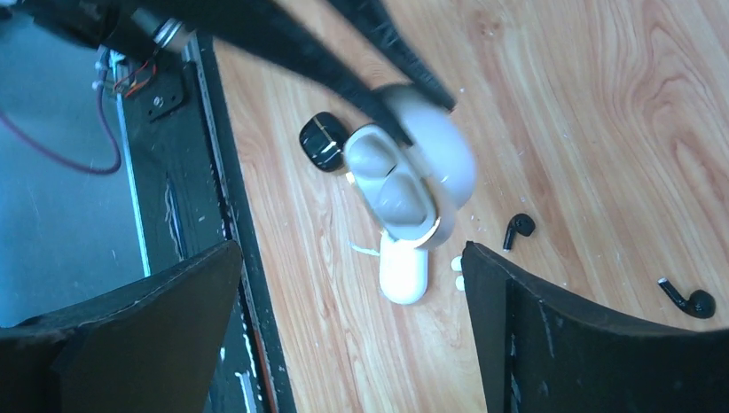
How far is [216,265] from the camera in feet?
0.410

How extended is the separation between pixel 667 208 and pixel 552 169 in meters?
0.077

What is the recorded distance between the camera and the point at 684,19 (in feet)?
0.870

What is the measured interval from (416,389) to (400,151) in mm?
253

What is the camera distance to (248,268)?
397mm

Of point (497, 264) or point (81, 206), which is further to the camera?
point (81, 206)

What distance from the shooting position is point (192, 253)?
422 millimetres

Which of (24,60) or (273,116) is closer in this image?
(273,116)

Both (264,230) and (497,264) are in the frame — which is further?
(264,230)

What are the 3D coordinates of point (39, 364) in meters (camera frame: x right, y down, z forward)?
(-0.051, 0.025, 0.058)

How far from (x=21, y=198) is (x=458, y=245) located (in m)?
0.643

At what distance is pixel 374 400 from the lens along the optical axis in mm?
329

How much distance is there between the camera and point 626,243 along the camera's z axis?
0.877 ft

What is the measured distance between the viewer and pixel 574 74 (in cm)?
28.9

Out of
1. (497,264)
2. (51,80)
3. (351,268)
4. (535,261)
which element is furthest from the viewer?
(51,80)

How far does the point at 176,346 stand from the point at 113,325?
0.027 meters

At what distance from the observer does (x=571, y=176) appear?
0.932ft

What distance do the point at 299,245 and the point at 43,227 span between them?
0.426 metres

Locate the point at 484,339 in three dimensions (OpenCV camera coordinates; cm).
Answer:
(3.7, 4.1, 11.6)

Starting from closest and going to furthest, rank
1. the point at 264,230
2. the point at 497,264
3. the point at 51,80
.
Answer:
1. the point at 497,264
2. the point at 264,230
3. the point at 51,80

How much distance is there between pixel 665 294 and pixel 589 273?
4.6 centimetres

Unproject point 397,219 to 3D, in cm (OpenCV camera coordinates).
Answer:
(1.1, 0.4, 13.0)

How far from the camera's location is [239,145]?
409mm
